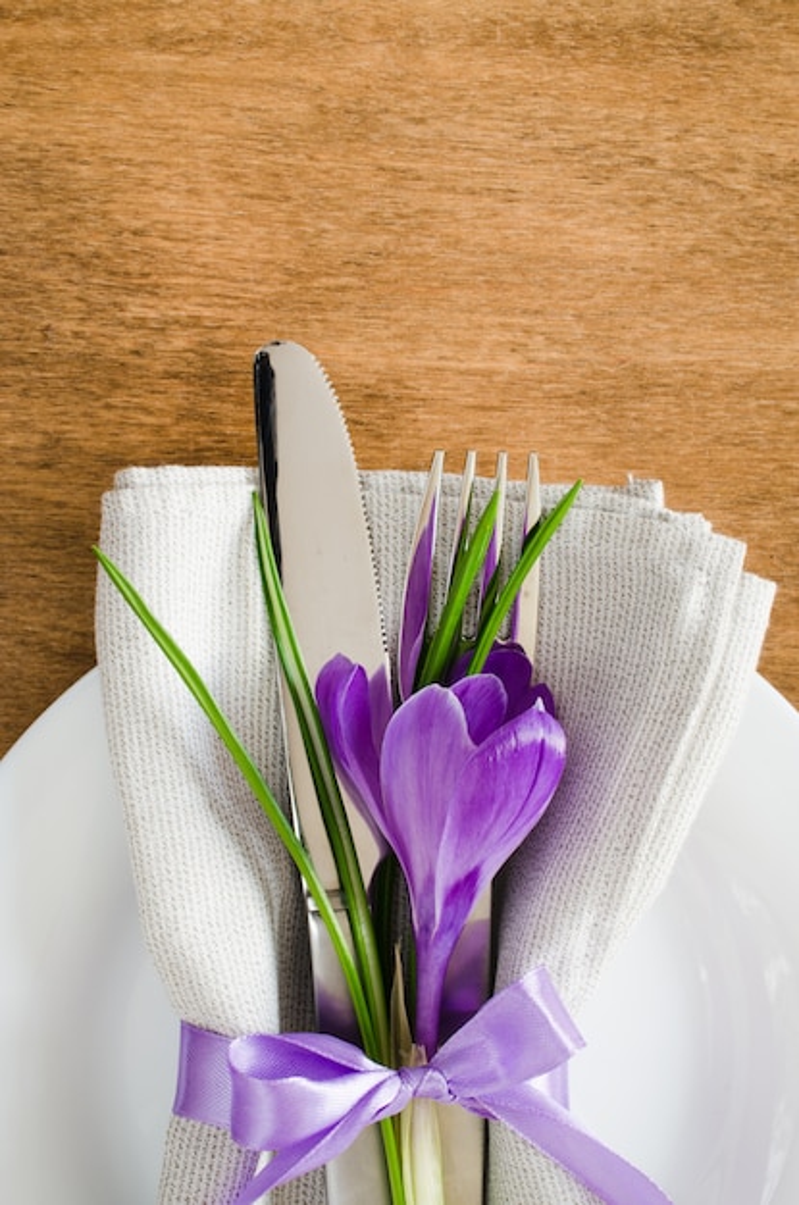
In camera coordinates, the fork tine @ <418, 580> has a depth of 0.441m.
The silver fork @ <522, 630> has a depth from the camera of 0.442m.
The green leaf @ <457, 599> lies at roughly 0.425m from the camera.
Comparing the purple crocus flower with the surface at <424, 295>, the object at greater depth is the surface at <424, 295>.
